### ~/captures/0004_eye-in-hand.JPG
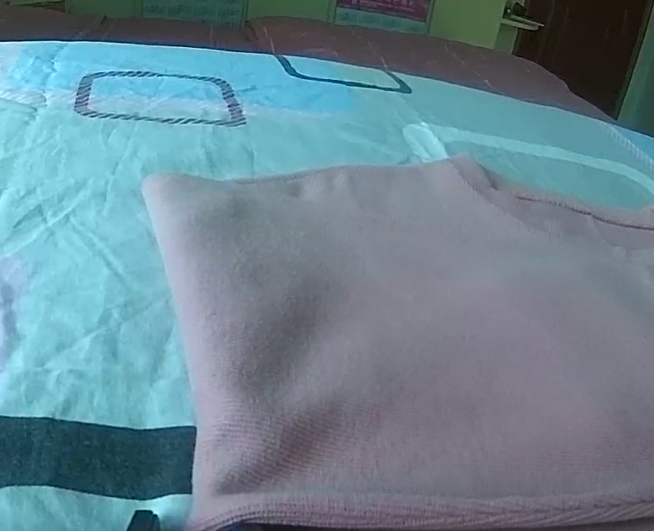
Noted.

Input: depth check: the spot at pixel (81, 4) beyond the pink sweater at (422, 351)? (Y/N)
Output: Y.
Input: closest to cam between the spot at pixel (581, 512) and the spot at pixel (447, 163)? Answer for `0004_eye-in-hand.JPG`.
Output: The spot at pixel (581, 512).
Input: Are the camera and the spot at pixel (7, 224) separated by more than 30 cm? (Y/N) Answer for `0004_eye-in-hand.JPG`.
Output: N.
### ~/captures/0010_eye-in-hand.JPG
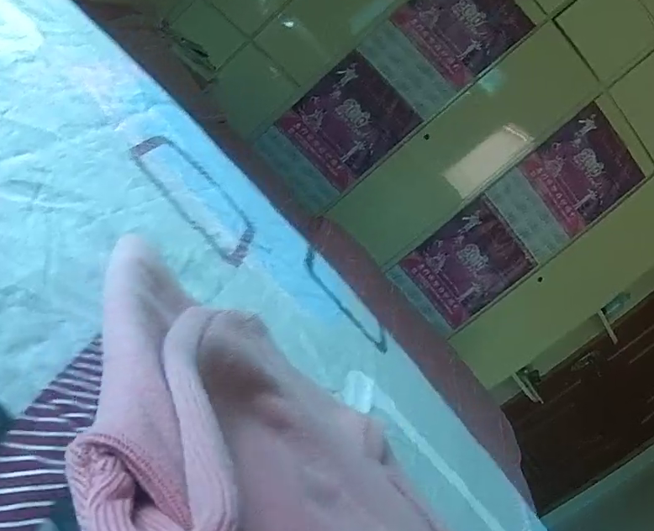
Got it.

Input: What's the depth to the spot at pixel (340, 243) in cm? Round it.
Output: It's roughly 184 cm from the lens.
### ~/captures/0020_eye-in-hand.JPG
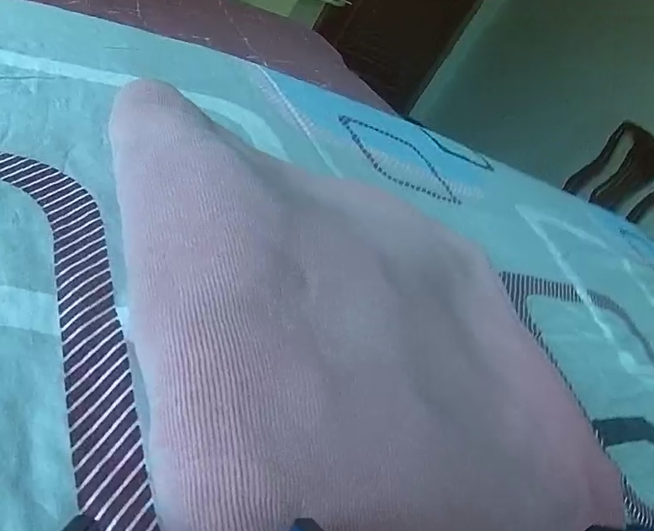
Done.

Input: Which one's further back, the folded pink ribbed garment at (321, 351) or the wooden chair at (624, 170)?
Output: The wooden chair, I'd say.
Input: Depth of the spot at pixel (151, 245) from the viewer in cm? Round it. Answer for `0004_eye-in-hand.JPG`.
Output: The spot at pixel (151, 245) sits about 25 cm away.
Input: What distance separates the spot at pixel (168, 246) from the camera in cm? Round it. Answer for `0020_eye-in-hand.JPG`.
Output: The camera is 23 cm from the spot at pixel (168, 246).
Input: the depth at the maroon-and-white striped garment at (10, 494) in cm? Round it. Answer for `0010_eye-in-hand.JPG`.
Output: It's roughly 15 cm from the lens.
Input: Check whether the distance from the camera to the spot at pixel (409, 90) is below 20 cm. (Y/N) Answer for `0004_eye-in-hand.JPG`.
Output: N.
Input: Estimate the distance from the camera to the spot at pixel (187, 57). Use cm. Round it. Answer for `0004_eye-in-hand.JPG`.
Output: About 49 cm from the camera.
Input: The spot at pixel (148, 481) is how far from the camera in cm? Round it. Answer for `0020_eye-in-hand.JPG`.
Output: I'd estimate 18 cm.
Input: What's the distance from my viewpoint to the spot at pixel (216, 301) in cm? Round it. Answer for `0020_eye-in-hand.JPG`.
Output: I'd estimate 21 cm.
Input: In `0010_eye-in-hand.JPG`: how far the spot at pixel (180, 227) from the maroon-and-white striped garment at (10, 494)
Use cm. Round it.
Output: Looks like 24 cm.
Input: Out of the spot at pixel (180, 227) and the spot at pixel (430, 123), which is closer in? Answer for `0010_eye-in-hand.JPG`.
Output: The spot at pixel (180, 227) is nearer.
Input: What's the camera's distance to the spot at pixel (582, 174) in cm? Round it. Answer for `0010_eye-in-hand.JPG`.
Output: 245 cm or so.
